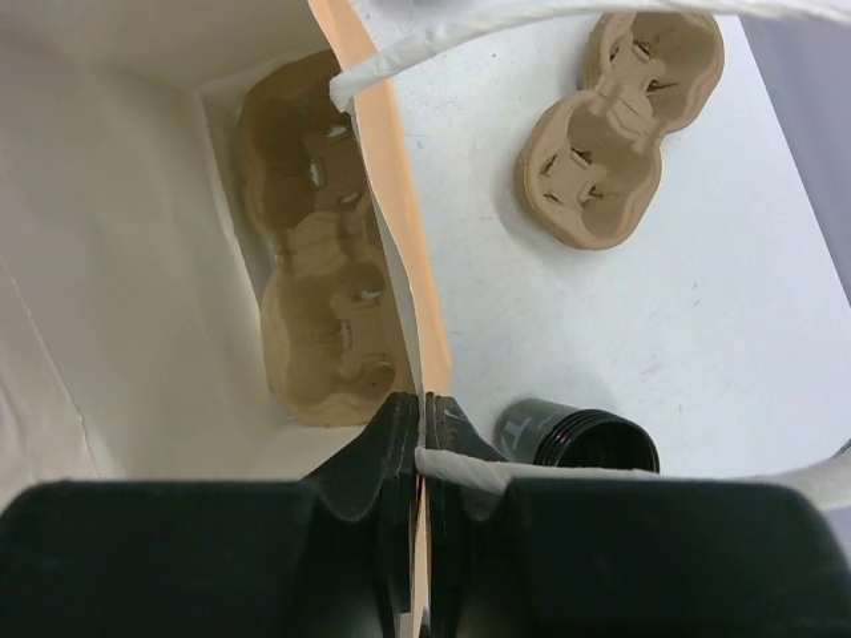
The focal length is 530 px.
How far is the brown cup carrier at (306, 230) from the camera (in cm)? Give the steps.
True span ≈ 21.2 cm
Endpoints: (272, 74), (350, 424)
Apparent span = √((350 − 272)² + (424 − 74)²) = 359 px
Distance from the camera = focal length × true span / apparent span = 530 × 21.2 / 359 = 31.3 cm
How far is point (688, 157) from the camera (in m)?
0.490
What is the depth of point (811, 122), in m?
0.519
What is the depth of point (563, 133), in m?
0.381
